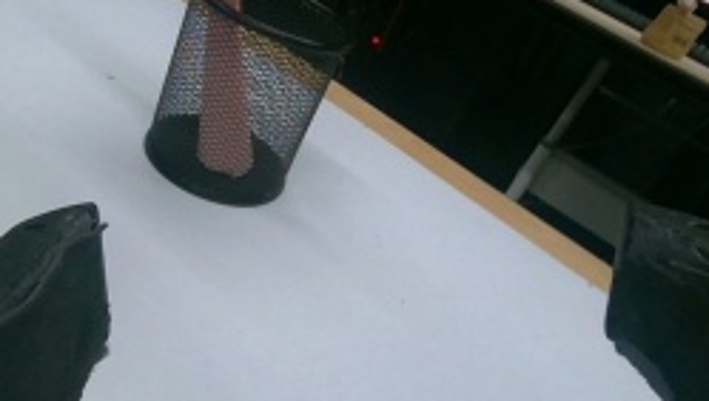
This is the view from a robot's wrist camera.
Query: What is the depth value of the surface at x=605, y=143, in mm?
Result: approximately 1694 mm
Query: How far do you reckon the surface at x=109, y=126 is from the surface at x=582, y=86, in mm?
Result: approximately 1487 mm
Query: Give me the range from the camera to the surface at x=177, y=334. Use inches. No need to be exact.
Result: approximately 9 in
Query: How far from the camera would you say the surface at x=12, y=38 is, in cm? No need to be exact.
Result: approximately 37 cm
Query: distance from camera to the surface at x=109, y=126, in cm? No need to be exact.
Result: approximately 34 cm
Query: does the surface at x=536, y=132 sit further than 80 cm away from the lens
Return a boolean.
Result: true
